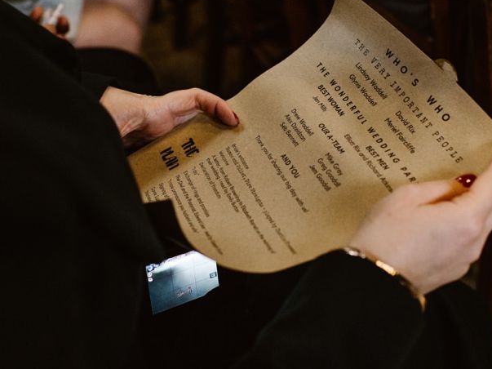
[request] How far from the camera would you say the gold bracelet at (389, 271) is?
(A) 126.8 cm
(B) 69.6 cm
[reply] (B) 69.6 cm
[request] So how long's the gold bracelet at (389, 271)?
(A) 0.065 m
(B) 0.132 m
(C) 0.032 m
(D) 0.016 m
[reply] (A) 0.065 m
